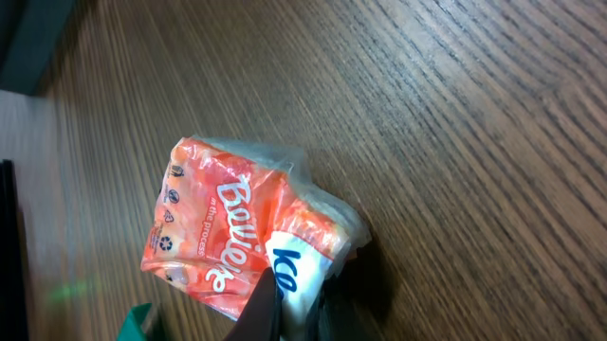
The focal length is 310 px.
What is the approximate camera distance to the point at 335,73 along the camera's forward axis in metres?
0.111

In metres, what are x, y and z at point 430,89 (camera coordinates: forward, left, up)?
(0.093, -0.039, 0.024)

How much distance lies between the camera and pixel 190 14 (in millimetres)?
161

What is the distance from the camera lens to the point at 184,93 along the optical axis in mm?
158

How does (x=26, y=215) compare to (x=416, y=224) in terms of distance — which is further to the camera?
(x=26, y=215)

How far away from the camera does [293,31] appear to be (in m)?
0.123

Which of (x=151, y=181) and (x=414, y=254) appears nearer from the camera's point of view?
(x=414, y=254)

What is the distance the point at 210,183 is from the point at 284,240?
0.031 metres

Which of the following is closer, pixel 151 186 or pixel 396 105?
pixel 396 105

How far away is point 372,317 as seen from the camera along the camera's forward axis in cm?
9.7

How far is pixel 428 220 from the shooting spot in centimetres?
9.0

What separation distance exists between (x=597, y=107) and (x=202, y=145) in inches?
4.05

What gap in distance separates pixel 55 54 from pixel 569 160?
0.346 meters

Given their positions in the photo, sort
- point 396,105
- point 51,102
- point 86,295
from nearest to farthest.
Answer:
point 396,105, point 86,295, point 51,102

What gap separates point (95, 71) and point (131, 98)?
0.059 meters

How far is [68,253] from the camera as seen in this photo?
0.715ft

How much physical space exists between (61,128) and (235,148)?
225 millimetres

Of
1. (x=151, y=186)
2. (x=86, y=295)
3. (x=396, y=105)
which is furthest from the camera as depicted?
(x=86, y=295)

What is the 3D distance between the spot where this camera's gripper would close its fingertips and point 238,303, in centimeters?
2.1

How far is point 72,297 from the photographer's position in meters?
0.210

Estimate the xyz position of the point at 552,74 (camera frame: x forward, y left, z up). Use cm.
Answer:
(7.7, -6.3, 2.4)

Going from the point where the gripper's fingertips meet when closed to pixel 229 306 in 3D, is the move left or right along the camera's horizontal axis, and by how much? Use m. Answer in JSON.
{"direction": "left", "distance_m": 0.022}

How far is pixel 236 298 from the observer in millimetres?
97

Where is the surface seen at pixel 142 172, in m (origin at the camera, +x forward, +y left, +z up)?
(0.174, 0.090, -0.002)

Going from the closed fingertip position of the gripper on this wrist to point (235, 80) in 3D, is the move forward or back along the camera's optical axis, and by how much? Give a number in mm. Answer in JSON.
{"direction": "forward", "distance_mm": 44}

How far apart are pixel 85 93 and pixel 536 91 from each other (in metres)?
0.264

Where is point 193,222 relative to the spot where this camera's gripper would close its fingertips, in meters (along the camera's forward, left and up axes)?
(0.003, 0.034, 0.018)
